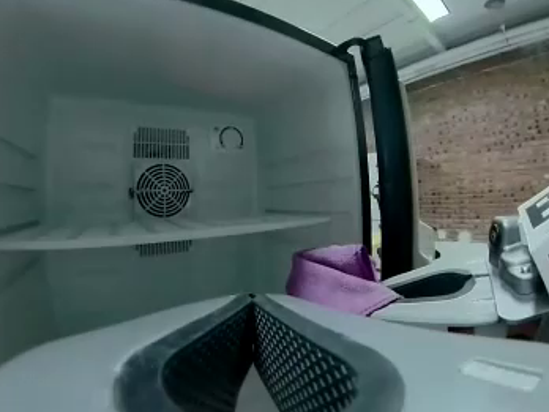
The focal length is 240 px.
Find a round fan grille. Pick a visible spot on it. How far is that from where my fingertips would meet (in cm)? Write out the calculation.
Where the fingertips would meet: at (268, 290), depth ≈ 11.0 cm
Round fan grille: at (160, 191), depth ≈ 34.6 cm
Ahead = object depth − fingertip depth = 34.6 − 11.0 = 23.6 cm
Right of the fingertips ≈ -14.6 cm
Down from the fingertips ≈ -3.6 cm
Total distance = √(ahead² + right² + down²) = √(23.6² + (-14.6)² + (-3.6)²) = 28.0 cm
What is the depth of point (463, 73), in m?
2.210
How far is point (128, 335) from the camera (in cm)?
6.3
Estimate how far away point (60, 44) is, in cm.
18.0
